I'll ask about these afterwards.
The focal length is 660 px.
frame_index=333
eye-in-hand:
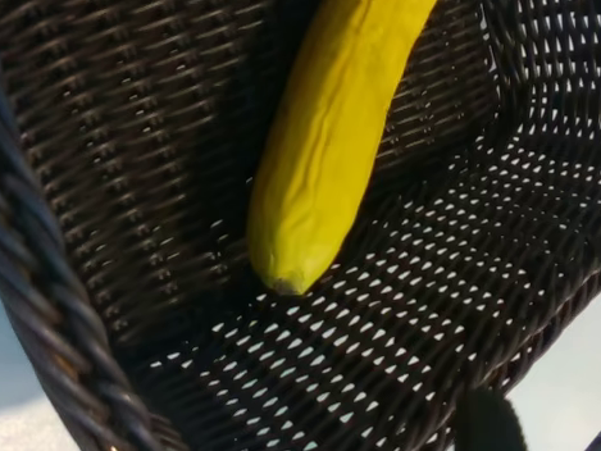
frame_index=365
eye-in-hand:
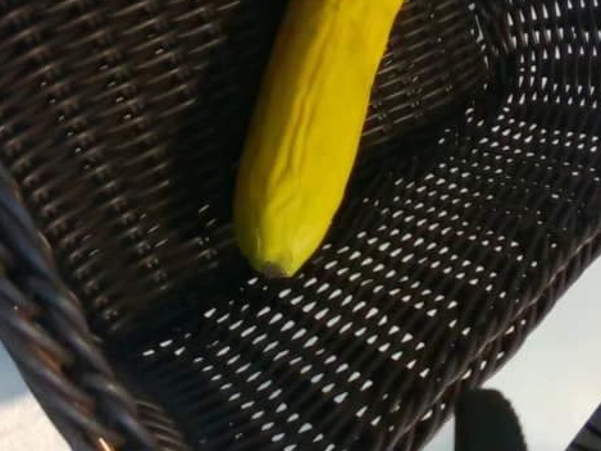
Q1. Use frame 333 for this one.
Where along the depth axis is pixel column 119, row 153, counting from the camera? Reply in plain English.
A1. Depth: 155 millimeters.

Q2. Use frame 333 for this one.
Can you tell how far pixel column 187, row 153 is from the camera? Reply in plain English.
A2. I'd say 167 millimeters.

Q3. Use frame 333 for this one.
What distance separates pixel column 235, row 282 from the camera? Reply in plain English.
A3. Around 180 millimeters.

